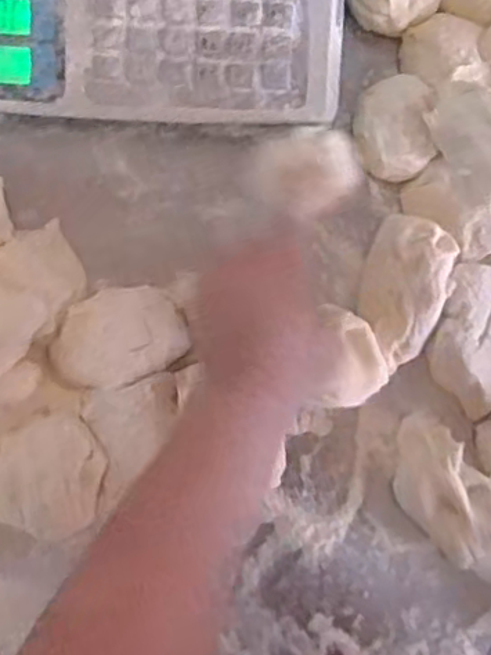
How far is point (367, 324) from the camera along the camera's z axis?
1.608 ft

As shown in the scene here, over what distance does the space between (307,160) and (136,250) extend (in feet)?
0.414

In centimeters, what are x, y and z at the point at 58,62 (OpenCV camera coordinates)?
(-12.0, -16.9, 49.2)

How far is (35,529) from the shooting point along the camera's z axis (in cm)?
47.3

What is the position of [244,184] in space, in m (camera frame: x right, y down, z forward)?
(-0.001, -0.093, 0.510)

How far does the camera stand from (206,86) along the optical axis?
49.8 cm

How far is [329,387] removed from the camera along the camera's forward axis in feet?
1.524

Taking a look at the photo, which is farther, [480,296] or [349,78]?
[349,78]

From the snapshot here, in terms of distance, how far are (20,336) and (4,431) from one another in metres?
0.058

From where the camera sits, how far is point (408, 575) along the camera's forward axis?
498 mm

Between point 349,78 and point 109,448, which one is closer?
point 109,448

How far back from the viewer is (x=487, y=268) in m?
0.492

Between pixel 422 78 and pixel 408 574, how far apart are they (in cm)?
31.0

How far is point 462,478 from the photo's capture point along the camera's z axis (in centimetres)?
48.1

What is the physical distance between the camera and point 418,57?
1.697ft

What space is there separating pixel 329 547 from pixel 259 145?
24.7 centimetres

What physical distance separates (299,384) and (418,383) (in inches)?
4.14

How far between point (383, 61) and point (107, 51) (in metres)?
0.193

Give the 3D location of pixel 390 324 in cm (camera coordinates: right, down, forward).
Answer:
(8.8, -0.3, 48.8)

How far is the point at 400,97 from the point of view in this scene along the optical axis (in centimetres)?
49.5
